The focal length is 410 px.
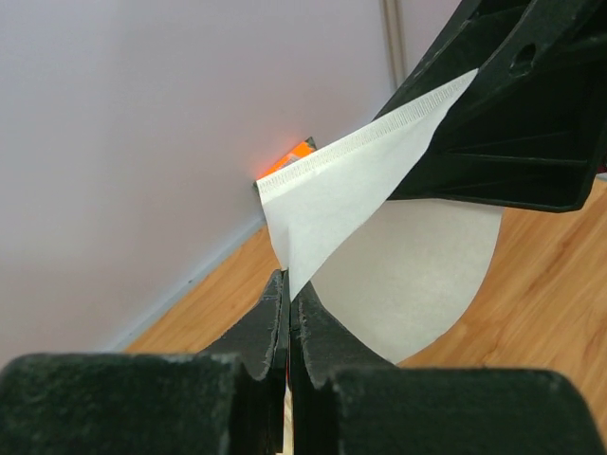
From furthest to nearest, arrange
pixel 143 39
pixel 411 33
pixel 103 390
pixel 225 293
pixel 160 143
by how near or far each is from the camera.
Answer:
pixel 411 33 → pixel 225 293 → pixel 160 143 → pixel 143 39 → pixel 103 390

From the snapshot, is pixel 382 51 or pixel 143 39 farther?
pixel 382 51

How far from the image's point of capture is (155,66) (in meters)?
0.575

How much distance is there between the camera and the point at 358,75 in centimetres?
85.9

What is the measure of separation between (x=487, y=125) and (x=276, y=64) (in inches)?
24.82

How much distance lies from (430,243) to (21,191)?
55.7 centimetres

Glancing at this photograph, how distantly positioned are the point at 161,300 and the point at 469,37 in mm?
716

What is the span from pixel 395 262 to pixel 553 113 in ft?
0.244

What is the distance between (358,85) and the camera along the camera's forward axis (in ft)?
2.861

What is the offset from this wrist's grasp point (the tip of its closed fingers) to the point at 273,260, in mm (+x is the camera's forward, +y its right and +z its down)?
(599, -50, 41)

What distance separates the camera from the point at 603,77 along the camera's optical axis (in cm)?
11.8

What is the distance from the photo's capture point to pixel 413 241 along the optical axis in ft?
0.541

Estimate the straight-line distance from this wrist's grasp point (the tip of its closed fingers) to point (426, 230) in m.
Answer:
0.059

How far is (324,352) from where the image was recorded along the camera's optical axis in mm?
79

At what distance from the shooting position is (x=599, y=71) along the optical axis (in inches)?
4.64

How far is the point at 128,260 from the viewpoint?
674mm

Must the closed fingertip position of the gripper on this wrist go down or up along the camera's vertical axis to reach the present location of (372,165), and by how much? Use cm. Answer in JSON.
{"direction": "up", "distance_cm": 4.3}

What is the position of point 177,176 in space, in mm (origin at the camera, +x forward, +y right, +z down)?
(673, -208, -84)

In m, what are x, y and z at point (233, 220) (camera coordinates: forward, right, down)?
(0.795, -0.136, -0.014)

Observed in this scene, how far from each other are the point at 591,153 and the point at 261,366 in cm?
12.8

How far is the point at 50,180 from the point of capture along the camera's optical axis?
544 mm

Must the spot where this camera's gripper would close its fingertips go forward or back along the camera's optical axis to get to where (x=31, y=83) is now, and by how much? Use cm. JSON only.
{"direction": "forward", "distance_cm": 33.7}

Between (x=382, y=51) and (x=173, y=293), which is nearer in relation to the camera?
(x=173, y=293)

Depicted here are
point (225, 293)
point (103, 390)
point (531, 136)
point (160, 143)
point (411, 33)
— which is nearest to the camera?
point (103, 390)

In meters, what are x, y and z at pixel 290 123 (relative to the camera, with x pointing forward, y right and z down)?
(0.789, -0.025, -0.199)

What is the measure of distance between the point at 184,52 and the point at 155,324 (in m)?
0.459

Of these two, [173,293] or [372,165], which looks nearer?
[372,165]
